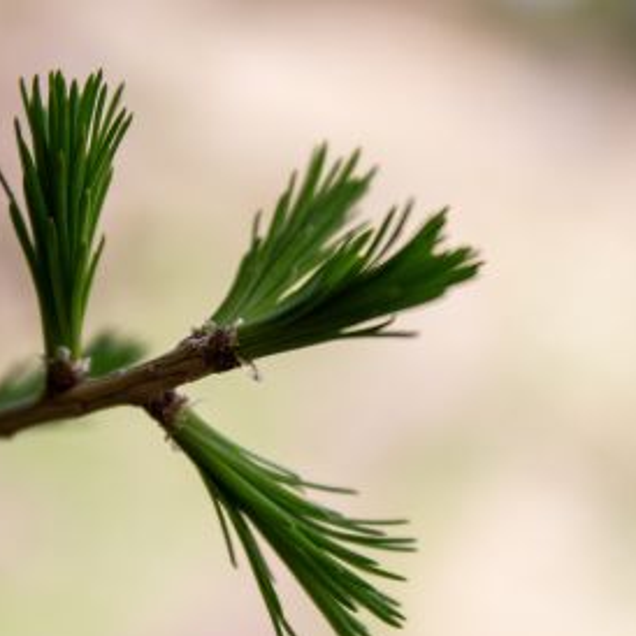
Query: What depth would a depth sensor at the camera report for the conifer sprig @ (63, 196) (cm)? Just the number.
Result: 13.6
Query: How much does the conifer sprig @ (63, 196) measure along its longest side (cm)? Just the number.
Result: 2.2
